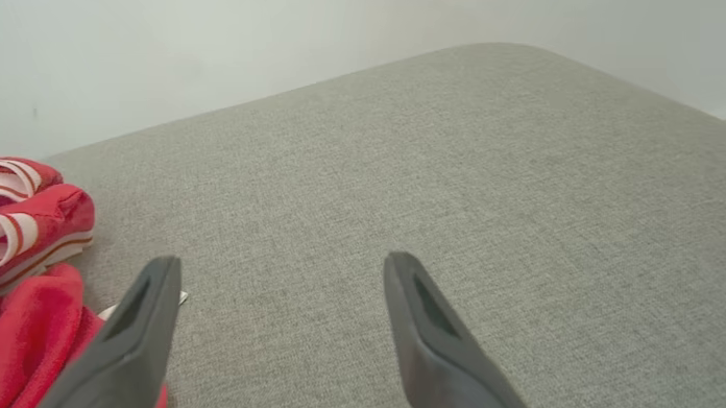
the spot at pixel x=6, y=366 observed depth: 0.154 m
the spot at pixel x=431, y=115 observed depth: 0.354 m
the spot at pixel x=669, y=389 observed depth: 0.169 m
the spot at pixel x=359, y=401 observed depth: 0.172 m
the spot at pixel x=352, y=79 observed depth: 0.458 m
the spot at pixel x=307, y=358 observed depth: 0.187 m
